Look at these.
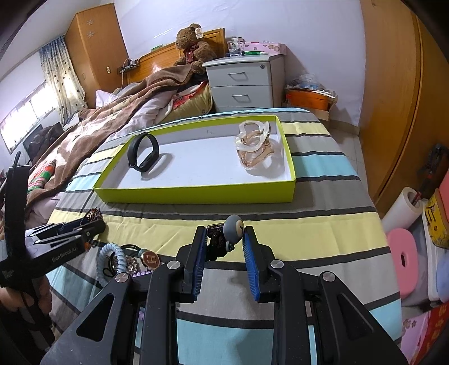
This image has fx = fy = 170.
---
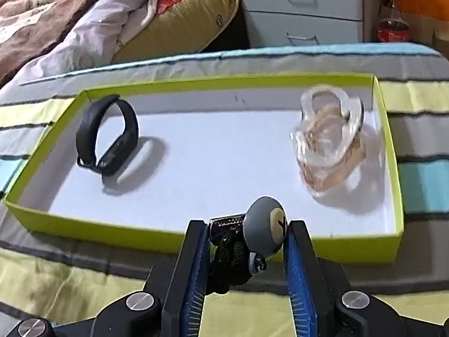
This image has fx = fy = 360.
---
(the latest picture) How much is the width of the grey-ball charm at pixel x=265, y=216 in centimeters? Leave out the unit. 1.4
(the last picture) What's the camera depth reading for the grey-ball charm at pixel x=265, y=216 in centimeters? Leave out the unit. 11.3
